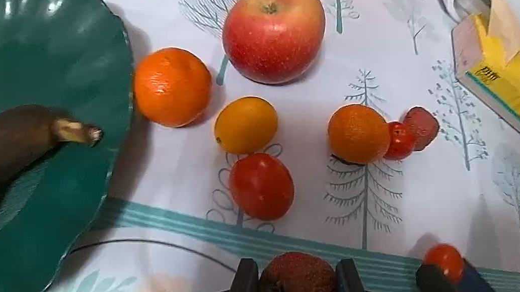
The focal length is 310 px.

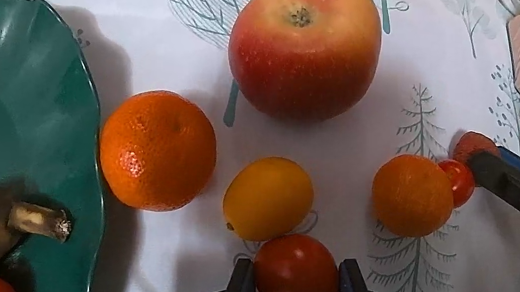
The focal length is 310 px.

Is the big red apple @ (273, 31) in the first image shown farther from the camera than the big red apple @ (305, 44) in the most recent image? yes
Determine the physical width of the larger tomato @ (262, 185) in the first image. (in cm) 4 cm
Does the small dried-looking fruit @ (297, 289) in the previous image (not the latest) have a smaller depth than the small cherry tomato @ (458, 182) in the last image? yes
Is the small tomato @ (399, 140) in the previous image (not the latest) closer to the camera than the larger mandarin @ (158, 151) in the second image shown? no
